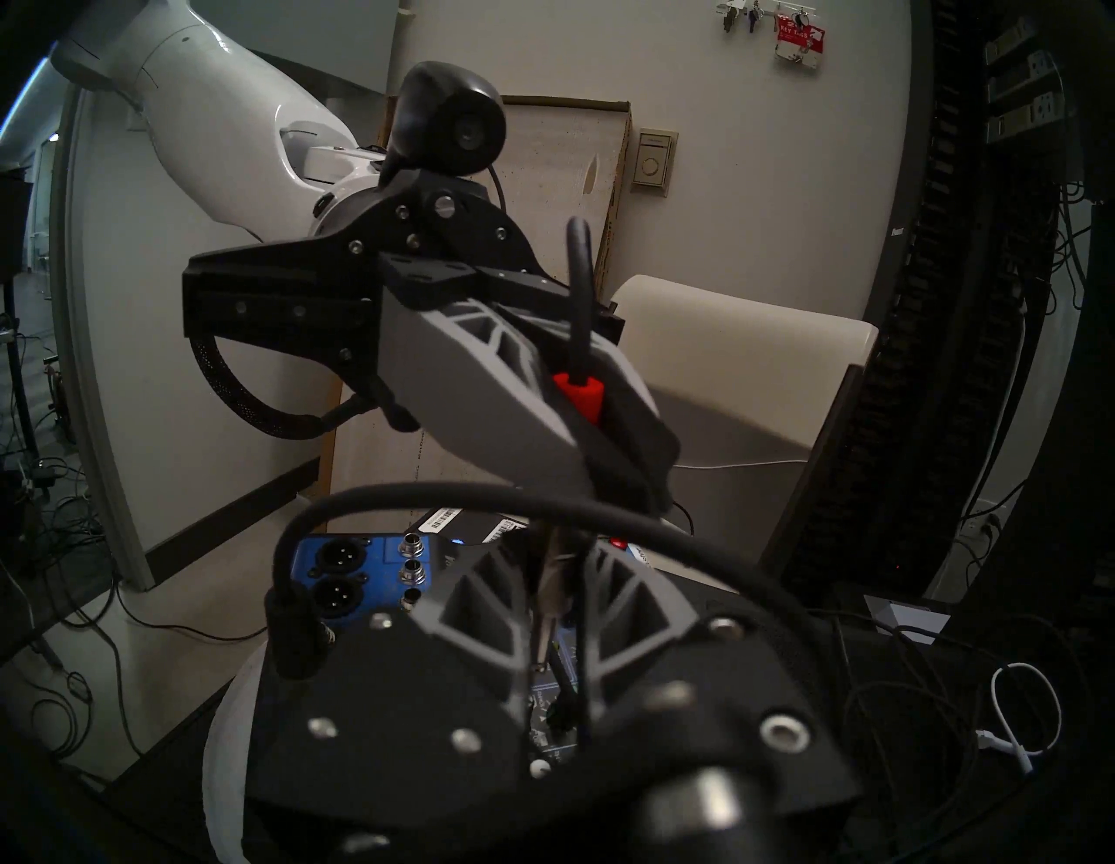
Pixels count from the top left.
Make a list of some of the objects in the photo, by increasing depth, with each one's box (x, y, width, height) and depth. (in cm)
- black cable: [272, 482, 565, 230], 6.7 cm
- red tag: [777, 15, 48, 39], 68.6 cm
- white chair: [612, 275, 266, 295], 69.8 cm
- beige wall switch: [632, 129, 46, 68], 89.2 cm

